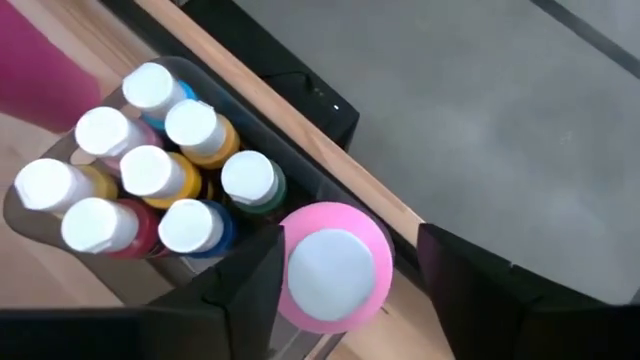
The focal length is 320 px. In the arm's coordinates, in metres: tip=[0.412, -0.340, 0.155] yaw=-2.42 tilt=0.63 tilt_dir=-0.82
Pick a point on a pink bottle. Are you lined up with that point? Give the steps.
Pink bottle: pixel (332, 264)
Going straight down, the gripper lands at: (358, 236)
Gap right in the image ≈ -0.009 m
Gap up in the image ≈ -0.010 m
Image right, in the arm's axes = (cos(yaw), sin(yaw)) = (cos(-2.42), sin(-2.42)) = (-0.751, -0.661)
Image up, in the arm's axes = (-sin(yaw), cos(yaw)) = (0.661, -0.751)
Move = gap right × image right + gap up × image up = -0.009 × (-0.751, -0.661) + (-0.010) × (0.661, -0.751) = (0.000, 0.013) m
New position = tip + move = (0.412, -0.340) + (0.000, 0.013) = (0.412, -0.327) m
Length of the move = √(0.000² + 0.013²) = 0.013 m
Lined up (within 0.02 m)? 0.013 < 0.02, so yes
